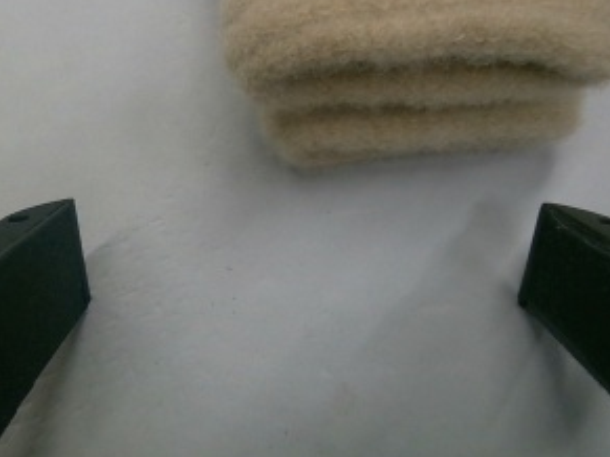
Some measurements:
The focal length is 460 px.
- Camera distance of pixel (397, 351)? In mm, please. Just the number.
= 94
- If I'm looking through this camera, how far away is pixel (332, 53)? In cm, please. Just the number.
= 8.0
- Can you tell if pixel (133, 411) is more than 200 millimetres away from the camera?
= no
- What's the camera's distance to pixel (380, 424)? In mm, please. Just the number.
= 88
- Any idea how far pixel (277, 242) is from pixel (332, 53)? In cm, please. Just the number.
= 4.1
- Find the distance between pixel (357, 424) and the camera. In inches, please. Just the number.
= 3.4
